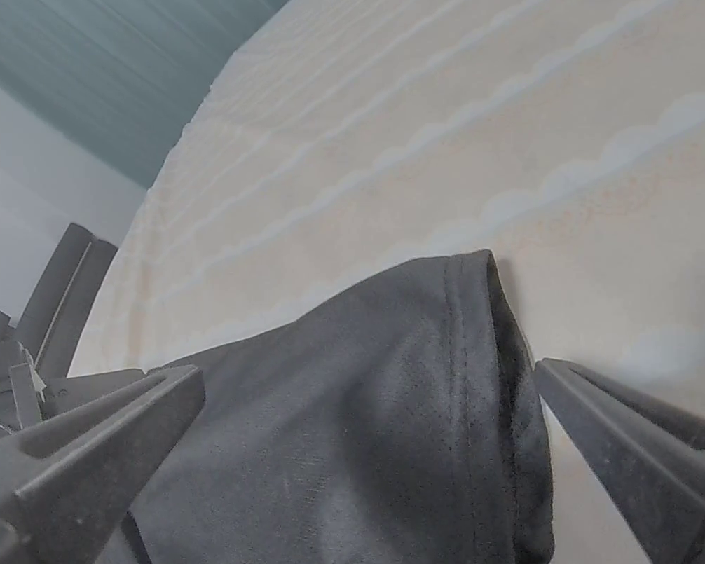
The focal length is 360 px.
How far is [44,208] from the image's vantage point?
5.383 ft

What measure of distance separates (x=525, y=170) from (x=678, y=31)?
10.7 centimetres

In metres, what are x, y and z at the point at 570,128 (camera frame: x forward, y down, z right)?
(0.137, -0.064, 0.099)

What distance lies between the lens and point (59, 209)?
169.7 cm

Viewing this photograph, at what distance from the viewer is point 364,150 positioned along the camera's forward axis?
9.46 inches

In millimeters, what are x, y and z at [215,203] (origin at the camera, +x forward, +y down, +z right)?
(402, -86, -161)

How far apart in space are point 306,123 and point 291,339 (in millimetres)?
234

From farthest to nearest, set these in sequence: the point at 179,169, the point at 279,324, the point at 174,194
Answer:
1. the point at 179,169
2. the point at 174,194
3. the point at 279,324

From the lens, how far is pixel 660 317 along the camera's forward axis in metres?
0.094

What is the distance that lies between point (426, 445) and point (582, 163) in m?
0.123

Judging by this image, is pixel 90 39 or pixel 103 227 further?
pixel 103 227

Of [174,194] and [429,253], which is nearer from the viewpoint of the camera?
[429,253]

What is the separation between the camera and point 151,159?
196.7 centimetres

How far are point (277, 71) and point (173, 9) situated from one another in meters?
1.286

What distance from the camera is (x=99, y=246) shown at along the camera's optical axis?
6.114 feet

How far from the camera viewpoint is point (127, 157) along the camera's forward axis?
194.5cm

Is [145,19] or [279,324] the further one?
[145,19]

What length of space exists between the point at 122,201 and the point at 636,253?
250.4 cm

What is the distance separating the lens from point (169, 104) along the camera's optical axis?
65.38 inches

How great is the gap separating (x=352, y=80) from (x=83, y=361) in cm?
59.2

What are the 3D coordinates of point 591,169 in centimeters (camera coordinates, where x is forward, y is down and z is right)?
(12.5, -4.1, 9.8)

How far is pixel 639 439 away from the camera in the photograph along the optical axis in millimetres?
57

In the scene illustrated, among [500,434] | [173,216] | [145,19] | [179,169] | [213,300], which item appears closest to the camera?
[500,434]
